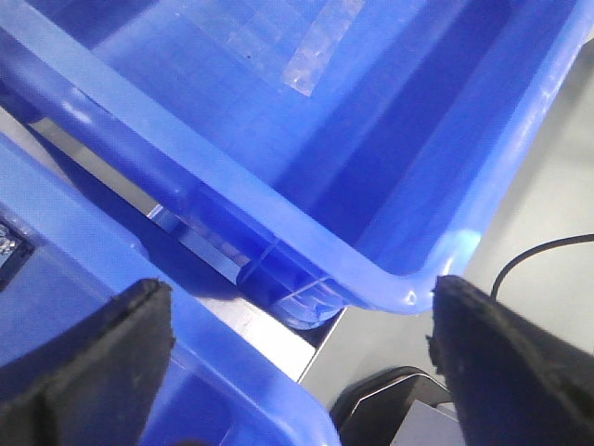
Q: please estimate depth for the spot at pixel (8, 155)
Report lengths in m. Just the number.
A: 0.172
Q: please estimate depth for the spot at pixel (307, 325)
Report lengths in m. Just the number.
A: 0.318
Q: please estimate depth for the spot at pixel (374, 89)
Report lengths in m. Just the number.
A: 0.432
